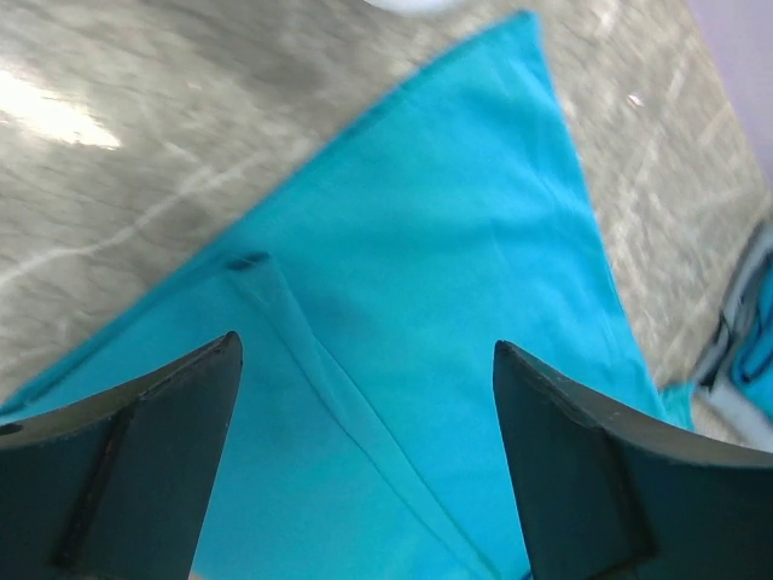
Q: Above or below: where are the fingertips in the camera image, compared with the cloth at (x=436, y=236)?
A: Below
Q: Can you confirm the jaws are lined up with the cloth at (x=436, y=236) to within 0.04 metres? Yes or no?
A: No
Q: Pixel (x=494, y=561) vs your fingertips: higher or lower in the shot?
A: Lower
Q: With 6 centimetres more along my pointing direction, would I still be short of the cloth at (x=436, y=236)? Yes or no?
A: Yes
